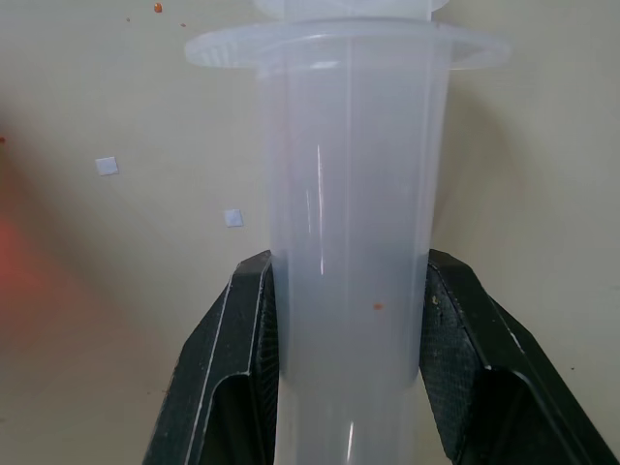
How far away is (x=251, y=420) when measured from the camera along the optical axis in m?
0.062

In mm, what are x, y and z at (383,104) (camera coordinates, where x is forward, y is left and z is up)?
(66, -14, 23)

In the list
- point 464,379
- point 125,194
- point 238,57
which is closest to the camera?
point 464,379

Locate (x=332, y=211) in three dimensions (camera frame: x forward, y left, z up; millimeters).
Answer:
(70, -5, 4)

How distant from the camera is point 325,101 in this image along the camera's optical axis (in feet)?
0.217

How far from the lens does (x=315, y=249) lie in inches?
2.88

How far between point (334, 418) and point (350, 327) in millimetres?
23

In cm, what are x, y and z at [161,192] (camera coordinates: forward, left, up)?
(10.7, 4.0, 1.2)

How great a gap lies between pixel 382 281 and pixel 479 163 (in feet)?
0.163

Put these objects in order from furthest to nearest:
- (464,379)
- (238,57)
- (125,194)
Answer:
(125,194), (238,57), (464,379)

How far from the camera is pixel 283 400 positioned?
0.085 metres

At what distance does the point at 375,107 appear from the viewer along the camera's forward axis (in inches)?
2.59

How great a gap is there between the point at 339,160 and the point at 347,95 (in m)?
0.011

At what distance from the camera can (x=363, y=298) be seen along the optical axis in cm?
7.4

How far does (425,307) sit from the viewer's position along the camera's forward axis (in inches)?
3.11

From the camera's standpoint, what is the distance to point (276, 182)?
7.7 cm

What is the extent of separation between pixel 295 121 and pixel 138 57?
2.17 inches

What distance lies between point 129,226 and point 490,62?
105 mm

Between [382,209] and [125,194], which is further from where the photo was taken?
[125,194]

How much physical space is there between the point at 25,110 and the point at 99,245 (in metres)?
0.041

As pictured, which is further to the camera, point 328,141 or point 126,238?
point 126,238

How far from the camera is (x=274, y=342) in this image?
3.01 inches

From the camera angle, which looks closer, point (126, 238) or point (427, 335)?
point (427, 335)
